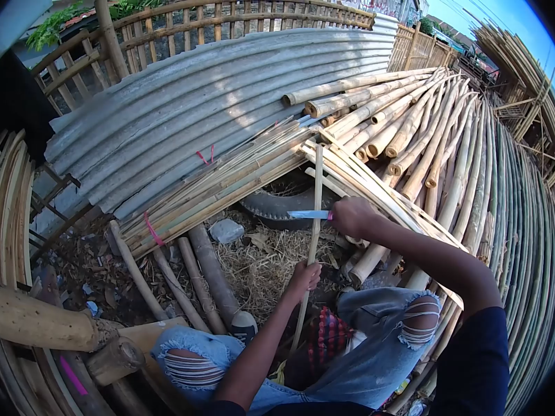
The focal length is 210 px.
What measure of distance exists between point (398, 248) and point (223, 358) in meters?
0.394

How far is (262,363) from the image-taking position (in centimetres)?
32.7

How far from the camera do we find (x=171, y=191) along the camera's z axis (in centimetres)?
86.4

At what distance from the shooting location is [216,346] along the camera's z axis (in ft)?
1.107

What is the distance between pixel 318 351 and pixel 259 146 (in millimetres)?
834

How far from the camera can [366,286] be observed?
0.805 metres

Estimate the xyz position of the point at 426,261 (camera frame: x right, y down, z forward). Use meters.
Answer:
(0.265, 0.095, 0.302)

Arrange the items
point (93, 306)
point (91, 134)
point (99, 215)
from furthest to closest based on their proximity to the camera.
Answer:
point (99, 215), point (93, 306), point (91, 134)

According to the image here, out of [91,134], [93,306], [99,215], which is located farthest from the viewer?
[99,215]

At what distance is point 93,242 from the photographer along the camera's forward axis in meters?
0.839

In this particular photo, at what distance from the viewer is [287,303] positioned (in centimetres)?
43.9

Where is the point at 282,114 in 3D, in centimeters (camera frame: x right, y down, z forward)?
(3.1, -52.1, 111.3)

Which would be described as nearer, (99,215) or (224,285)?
(224,285)

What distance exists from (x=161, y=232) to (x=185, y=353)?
2.055ft

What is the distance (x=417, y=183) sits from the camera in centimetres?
86.7

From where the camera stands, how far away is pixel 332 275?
89.7 centimetres

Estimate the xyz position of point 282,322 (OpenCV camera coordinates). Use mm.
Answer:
(13, 248, 416)

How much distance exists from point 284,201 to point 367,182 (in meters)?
0.341

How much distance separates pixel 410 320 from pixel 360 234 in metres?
0.219

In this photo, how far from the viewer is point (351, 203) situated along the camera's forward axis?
42.5cm

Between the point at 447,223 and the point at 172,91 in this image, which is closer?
the point at 172,91

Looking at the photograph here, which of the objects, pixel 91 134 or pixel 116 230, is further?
pixel 116 230

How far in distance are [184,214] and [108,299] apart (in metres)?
0.608
